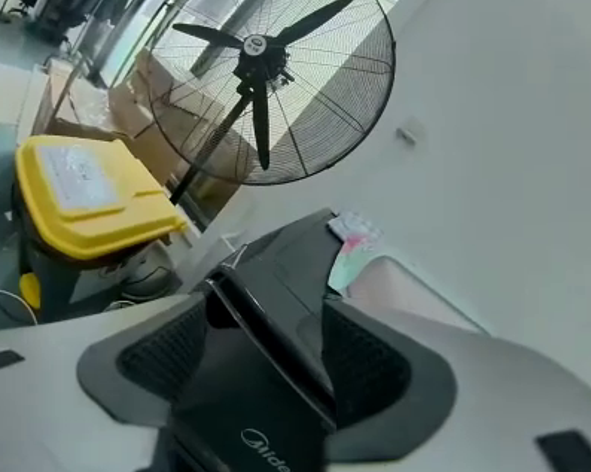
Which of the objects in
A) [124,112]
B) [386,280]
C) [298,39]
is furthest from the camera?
[124,112]

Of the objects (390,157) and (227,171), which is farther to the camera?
(390,157)

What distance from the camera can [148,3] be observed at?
4.089 ft

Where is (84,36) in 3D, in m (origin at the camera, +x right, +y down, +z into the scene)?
(-3.000, -2.682, 1.483)

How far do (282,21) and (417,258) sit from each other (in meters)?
0.935

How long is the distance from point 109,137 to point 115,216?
1.967ft

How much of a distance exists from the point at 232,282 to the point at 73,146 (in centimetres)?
64.7

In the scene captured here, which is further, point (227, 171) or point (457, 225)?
point (457, 225)

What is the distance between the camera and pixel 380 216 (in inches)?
33.01

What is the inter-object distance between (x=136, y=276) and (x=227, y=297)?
104.8 cm

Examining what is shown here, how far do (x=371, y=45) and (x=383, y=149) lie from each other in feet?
1.254

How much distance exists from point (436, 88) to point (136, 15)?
3.030 metres

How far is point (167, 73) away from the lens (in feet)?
2.436

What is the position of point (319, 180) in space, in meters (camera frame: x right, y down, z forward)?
(0.098, -0.214, 0.870)

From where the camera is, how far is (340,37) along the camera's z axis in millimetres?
487

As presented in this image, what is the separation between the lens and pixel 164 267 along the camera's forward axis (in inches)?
42.31

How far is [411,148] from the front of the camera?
757mm

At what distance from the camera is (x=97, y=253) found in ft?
1.159

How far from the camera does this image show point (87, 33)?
1482 mm

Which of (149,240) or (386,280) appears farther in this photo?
(149,240)

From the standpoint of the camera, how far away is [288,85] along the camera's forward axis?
55.9 cm

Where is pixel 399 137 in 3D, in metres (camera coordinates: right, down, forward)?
(0.403, -0.349, 0.759)

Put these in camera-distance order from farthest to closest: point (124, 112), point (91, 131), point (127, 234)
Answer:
point (124, 112), point (91, 131), point (127, 234)
